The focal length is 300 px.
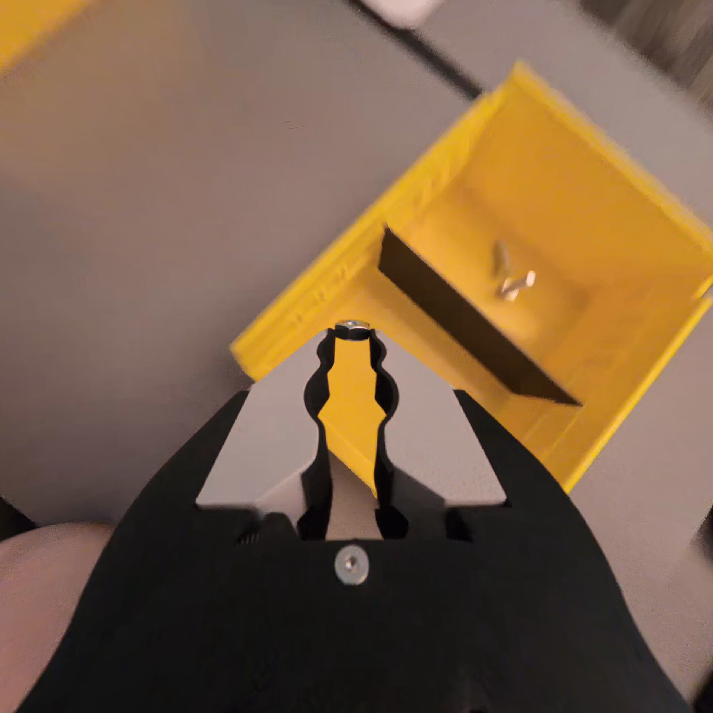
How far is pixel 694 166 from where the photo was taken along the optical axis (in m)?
0.336

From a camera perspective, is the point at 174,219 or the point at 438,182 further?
the point at 174,219

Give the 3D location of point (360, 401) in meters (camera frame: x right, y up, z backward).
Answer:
(0.003, -0.043, -0.281)

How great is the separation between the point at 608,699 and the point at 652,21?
2190mm

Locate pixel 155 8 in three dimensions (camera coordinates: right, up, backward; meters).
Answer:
(-0.204, 0.352, -0.303)

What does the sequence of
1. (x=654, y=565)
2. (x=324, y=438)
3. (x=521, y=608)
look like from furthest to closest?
(x=654, y=565) → (x=324, y=438) → (x=521, y=608)

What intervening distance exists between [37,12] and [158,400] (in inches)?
14.75

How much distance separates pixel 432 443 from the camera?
0.076 m

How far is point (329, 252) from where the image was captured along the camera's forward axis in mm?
189

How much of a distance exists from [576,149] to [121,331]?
1.323 ft

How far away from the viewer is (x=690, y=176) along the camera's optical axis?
33.4cm

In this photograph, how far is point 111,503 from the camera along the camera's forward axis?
26.0cm

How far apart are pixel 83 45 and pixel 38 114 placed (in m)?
0.084

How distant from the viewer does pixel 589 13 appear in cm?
120.7

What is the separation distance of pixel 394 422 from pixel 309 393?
29mm

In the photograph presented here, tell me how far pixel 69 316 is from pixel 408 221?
1.036ft

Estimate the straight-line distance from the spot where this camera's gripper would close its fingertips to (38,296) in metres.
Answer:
0.311

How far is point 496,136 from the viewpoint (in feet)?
0.826

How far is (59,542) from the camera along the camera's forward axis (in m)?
0.225

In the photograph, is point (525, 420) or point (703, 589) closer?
point (525, 420)

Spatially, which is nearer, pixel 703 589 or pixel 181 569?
pixel 181 569

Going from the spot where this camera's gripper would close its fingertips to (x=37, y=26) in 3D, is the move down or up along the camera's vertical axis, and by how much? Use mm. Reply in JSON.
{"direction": "up", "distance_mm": 295}

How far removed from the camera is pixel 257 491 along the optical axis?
0.213ft

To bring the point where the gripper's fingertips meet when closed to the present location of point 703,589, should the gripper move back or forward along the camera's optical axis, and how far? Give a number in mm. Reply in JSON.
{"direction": "forward", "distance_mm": 167}

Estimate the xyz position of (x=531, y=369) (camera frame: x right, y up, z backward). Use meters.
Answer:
(0.133, -0.010, -0.228)

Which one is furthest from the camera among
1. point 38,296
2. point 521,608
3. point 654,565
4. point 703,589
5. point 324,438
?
point 703,589

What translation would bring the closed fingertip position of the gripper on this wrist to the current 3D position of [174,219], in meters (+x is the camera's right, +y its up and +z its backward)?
(-0.172, 0.116, -0.133)
